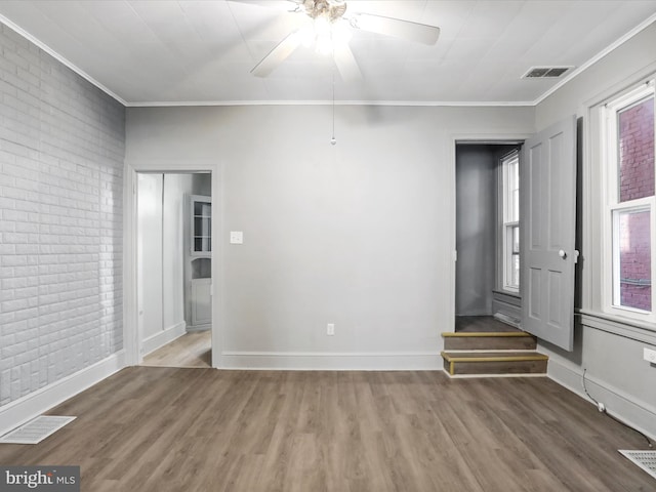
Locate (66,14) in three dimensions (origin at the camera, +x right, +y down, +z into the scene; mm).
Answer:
(-1663, -1468, 2375)

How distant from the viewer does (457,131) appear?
12.5 ft

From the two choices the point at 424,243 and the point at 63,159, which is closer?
the point at 63,159

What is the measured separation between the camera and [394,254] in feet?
12.4

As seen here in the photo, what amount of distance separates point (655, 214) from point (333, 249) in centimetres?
249

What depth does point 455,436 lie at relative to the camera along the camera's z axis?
241 cm

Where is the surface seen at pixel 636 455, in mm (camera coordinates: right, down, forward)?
(1798, 1224, 2184)

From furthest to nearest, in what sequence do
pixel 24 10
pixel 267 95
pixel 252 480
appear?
pixel 267 95
pixel 24 10
pixel 252 480

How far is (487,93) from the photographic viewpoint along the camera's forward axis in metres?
3.59

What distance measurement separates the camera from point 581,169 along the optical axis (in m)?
3.16

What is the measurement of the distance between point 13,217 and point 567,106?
14.6 ft

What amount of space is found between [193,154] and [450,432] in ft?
11.0

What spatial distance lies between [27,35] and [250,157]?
1.86m

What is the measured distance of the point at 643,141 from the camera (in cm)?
263

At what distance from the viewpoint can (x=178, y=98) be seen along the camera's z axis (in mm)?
3701

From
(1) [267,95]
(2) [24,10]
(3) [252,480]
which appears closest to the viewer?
(3) [252,480]

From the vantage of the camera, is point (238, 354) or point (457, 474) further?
point (238, 354)

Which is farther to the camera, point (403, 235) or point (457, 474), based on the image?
point (403, 235)

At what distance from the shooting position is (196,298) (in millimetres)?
5508

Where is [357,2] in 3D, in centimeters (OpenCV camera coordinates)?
(18, -149, 228)

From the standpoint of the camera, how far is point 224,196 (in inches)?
149

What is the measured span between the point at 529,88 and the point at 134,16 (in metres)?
3.31

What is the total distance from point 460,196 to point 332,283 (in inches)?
91.5
